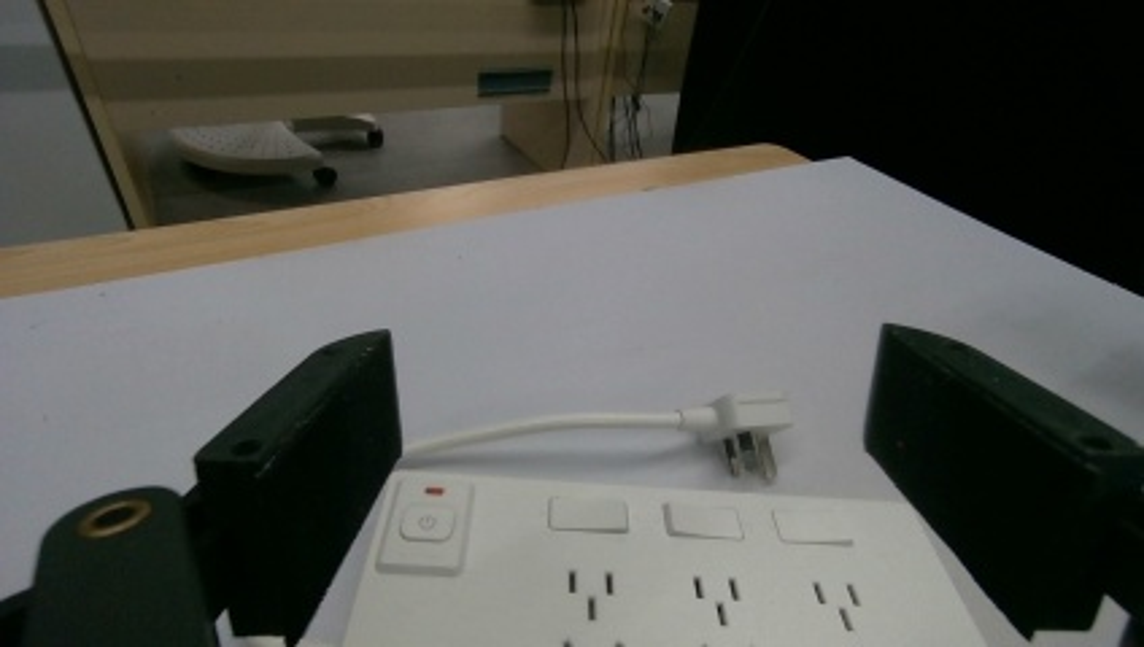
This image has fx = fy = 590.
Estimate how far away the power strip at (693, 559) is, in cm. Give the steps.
True size: about 21.0 cm
Opposite edges: (368, 559), (937, 559)
Apparent size = 937 - 368 = 569 px
Depth = focal length * true size / apparent size = 590 * 21.0 / 569 = 21.8 cm
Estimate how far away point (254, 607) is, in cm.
6.7
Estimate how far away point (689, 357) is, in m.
0.340
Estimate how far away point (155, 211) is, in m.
1.432
